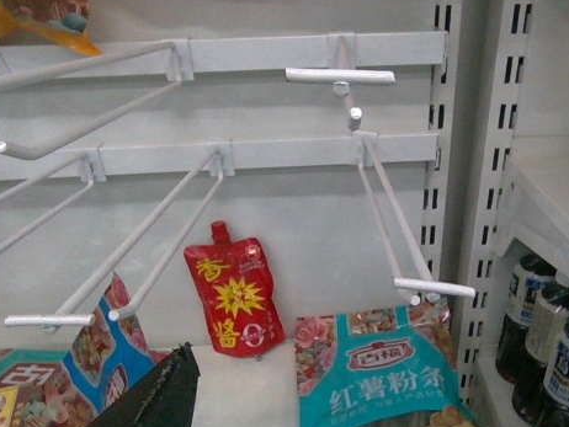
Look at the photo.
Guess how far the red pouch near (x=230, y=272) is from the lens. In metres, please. 0.592
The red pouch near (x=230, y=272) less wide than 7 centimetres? Nope.
